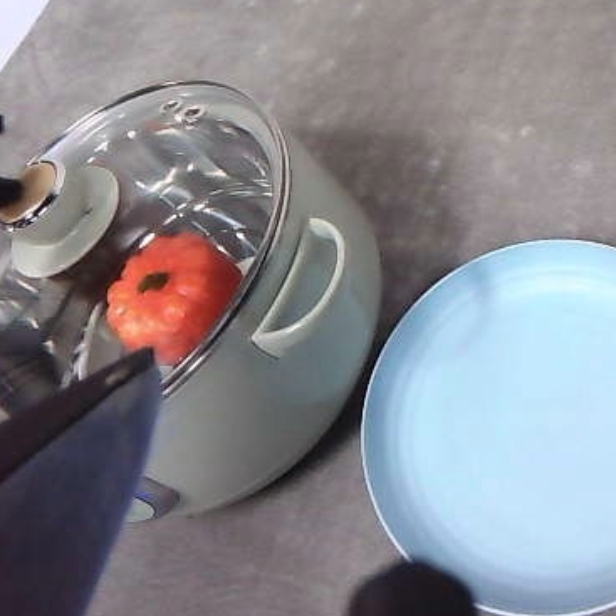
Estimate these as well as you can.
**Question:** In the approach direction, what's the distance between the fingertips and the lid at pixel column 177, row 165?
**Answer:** 375 millimeters

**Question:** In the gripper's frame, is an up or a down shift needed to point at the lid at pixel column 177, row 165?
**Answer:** Down

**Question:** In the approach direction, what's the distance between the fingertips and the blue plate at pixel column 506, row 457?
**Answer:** 218 millimeters

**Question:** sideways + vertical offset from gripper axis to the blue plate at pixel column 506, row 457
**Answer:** 57 millimeters to the right and 193 millimeters down

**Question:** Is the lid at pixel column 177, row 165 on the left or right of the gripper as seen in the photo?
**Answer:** Left

